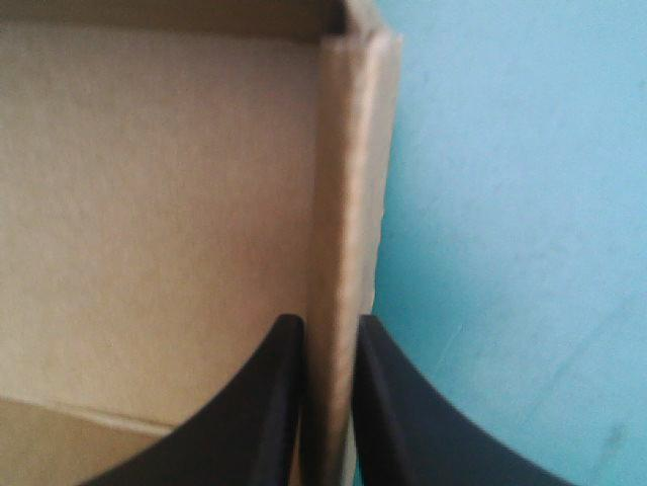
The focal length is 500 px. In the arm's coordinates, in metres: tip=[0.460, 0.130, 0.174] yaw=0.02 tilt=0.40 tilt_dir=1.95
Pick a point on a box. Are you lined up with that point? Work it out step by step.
Box: at (194, 147)
Spot straight below the gripper: (355, 298)
Gap right in the picture ~ -0.060 m
Gap up in the picture ~ 0.059 m
Picture right, in the arm's axes = (cos(yaw), sin(yaw)) = (cos(0.02), sin(0.02)) = (1.000, 0.020)
Picture up, in the arm's axes = (-sin(yaw), cos(yaw)) = (-0.020, 1.000)
Move = gap right * picture right + gap up * picture up = -0.060 * (1.000, 0.020) + 0.059 * (-0.020, 1.000) = (-0.061, 0.058) m
Target = tip + move = (0.460, 0.130) + (-0.061, 0.058) = (0.399, 0.188) m
Length of the move = sqrt((-0.061)**2 + 0.058**2) = 0.084 m
Lined up (within 0.02 m)? 0.084 >= 0.02, so no
